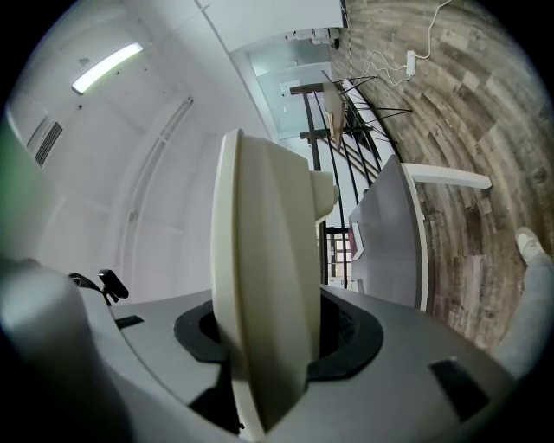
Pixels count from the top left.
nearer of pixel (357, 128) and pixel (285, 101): Pixel (357, 128).
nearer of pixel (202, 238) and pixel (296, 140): Pixel (202, 238).
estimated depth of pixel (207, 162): 3.09 m.
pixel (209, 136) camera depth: 3.07 m.
